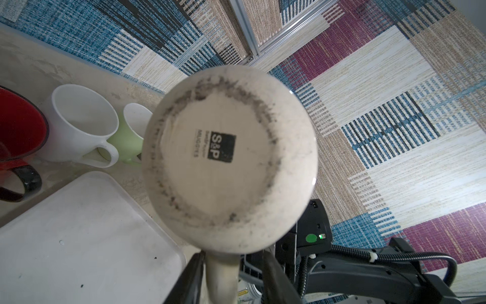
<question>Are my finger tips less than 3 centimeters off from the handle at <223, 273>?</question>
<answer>Yes.</answer>
